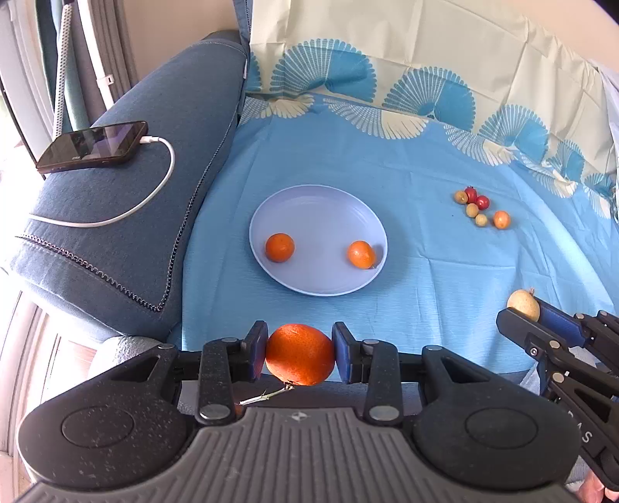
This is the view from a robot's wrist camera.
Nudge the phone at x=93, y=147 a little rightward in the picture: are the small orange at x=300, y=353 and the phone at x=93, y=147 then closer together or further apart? closer together
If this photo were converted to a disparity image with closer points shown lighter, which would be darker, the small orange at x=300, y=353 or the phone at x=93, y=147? the phone
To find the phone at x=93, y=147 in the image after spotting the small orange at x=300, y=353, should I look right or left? left
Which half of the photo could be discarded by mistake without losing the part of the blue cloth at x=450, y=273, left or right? left
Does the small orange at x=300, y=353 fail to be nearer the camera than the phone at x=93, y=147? no
